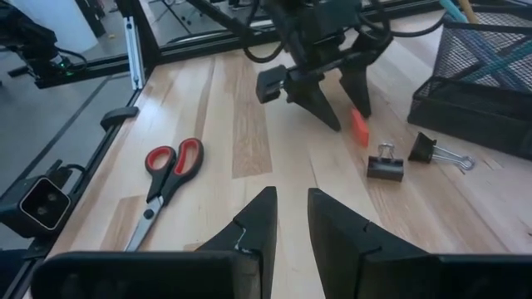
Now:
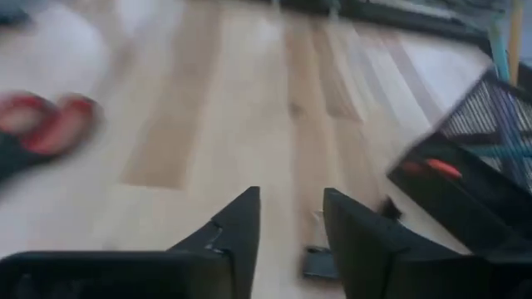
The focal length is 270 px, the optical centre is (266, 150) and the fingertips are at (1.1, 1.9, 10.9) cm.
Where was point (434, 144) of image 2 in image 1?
[435, 85]
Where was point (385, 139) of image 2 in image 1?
[404, 97]
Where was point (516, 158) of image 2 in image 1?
[500, 69]
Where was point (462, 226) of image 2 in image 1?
[482, 134]
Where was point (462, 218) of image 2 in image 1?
[479, 128]
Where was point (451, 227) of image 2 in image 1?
[473, 139]
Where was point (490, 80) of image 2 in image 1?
[452, 26]
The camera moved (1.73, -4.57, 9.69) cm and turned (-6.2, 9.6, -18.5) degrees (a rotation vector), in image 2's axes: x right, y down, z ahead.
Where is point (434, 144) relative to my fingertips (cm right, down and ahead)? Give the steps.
In image 1: (435, 85)
Lens distortion: small
With the camera's turn undone = (435, 85) rotated by (6.2, -9.6, 18.5) degrees = (396, 108)
Parallax in x = 396 - 434 = -38 px
Pixels from centre = 396 - 266 = 130 px
Depth = (focal length · move right - pixels from centre · move ahead) / parallax = (270 · 1.73 - 130 · 9.69) / (-38) = (467.1 - 1259.7) / (-38) = -792.6 / (-38) = 20.9 cm
Right of the camera = (x - centre x) · depth / focal length = (434 - 266) · 20.9 / 270 = 13.0 cm
Down from the camera = (y - centre y) · depth / focal length = (144 - 150) · 20.9 / 270 = -0.5 cm
From the fingertips = (right, down, depth) - fingertips = (13.0, -0.5, 20.9) - (1.1, 1.9, 10.9) = (11.9, -2.4, 10.0) cm
Would the fingertips close on that exact spot? no
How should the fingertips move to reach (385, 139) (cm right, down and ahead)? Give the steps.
In image 1: (404, 97)
Lens distortion: small
With the camera's turn undone = (404, 97) rotated by (6.2, -9.6, 18.5) degrees = (367, 109)
Parallax in y = 109 - 139 = -30 px
Pixels from centre = 109 - 150 = -41 px
Depth = (focal length · move down - pixels from centre · move ahead) / parallax = (270 · (-4.57) - (-41) · 9.69) / (-30) = (-1233.9 - (-397.29)) / (-30) = -836.61 / (-30) = 27.9 cm
Right of the camera = (x - centre x) · depth / focal length = (385 - 266) · 27.9 / 270 = 12.3 cm
Down from the camera = (y - centre y) · depth / focal length = (139 - 150) · 27.9 / 270 = -1.1 cm
From the fingertips = (right, down, depth) - fingertips = (12.3, -1.1, 27.9) - (1.1, 1.9, 10.9) = (11.2, -3.0, 17.0) cm
Would the fingertips close on that exact spot? no
